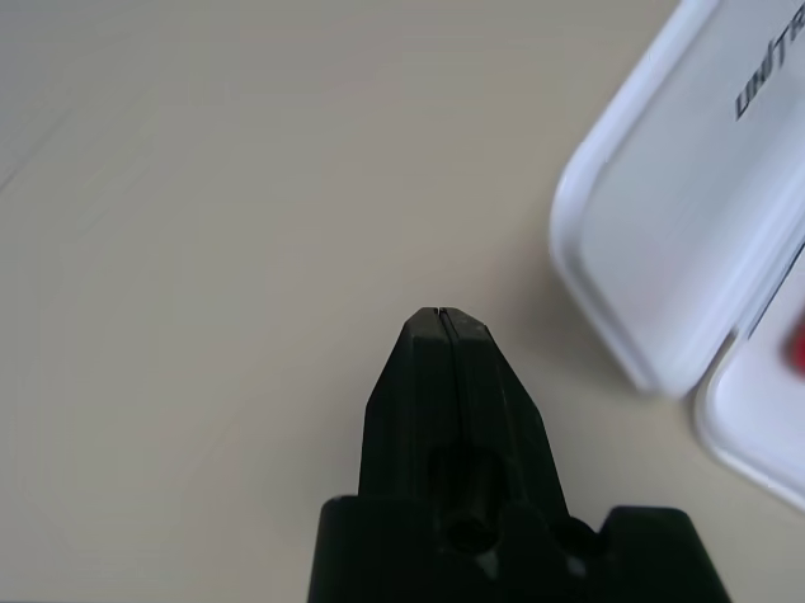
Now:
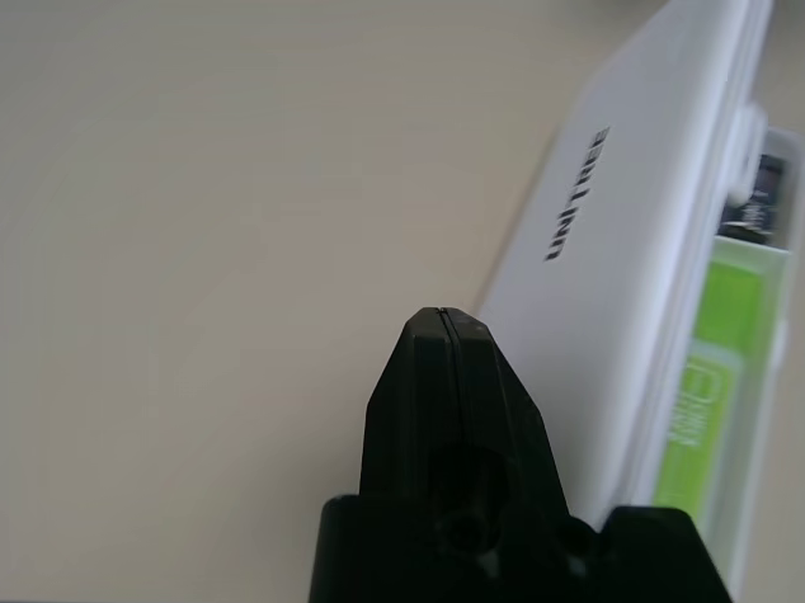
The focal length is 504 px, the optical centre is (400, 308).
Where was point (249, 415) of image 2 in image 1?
[496, 265]
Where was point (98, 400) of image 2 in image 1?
[339, 231]
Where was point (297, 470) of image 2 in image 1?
[549, 326]
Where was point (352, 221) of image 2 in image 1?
[623, 72]
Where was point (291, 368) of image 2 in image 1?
[545, 224]
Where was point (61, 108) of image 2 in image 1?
out of view
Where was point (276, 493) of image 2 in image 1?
[524, 345]
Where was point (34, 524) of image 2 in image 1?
[285, 332]
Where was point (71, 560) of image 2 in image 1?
[319, 369]
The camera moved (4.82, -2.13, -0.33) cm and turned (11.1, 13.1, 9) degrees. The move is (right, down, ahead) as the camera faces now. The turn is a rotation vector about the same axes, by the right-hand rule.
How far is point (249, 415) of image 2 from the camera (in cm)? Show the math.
In image 1: (496, 265)
Lens distortion: small
Without the rotation = (496, 265) rotated by (-11.1, -13.1, -9) degrees = (380, 358)
Parallax in x = 380 - 249 = 131 px
Pixels from centre = 380 - 400 = -20 px
Depth = (focal length * move right - pixels from centre * move ahead) / parallax = (504 * 4.82 - (-20) * (-0.33)) / 131 = (2429.28 - 6.6) / 131 = 2422.68 / 131 = 18.5 cm
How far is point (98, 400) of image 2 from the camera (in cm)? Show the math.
In image 1: (339, 231)
Lens distortion: small
Without the rotation = (339, 231) rotated by (-11.1, -13.1, -9) degrees = (214, 348)
Parallax in x = 214 - 98 = 116 px
Pixels from centre = 214 - 400 = -186 px
Depth = (focal length * move right - pixels from centre * move ahead) / parallax = (504 * 4.82 - (-186) * (-0.33)) / 116 = (2429.28 - 61.38) / 116 = 2367.9 / 116 = 20.4 cm
